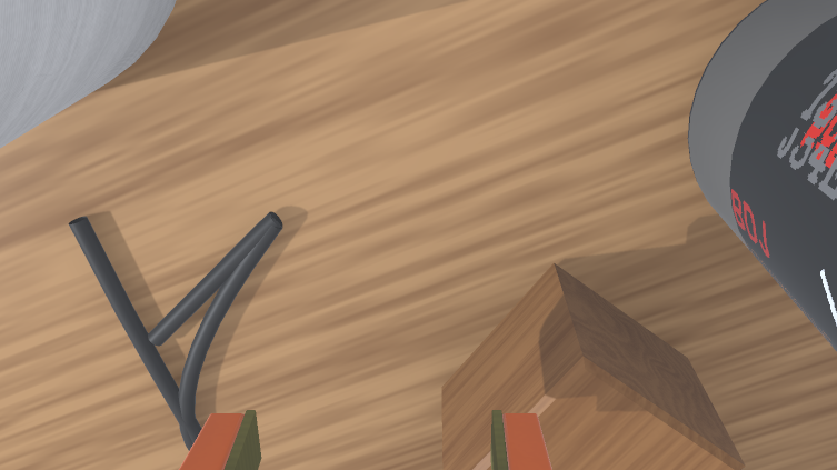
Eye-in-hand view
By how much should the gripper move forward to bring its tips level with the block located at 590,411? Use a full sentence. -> The forward distance from the fingertips along the gripper's axis to the block located at 590,411 is 1.0 centimetres.
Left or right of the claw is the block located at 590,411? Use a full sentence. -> Horizontally, the block located at 590,411 is offset from the gripper to the right.
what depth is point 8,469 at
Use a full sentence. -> Point 8,469 has a depth from the camera of 19.3 centimetres.
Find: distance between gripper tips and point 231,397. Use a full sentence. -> Distance from the claw tips to point 231,397 is estimated at 6.7 centimetres.
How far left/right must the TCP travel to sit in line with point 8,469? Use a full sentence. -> The arm's lateral step to align the jaws with point 8,469 is 9.4 centimetres to the left.
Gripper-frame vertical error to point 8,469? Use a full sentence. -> Viewed through the wrist-mounted camera, point 8,469 is displaced vertically from the gripper's boresight by 4.8 centimetres down.
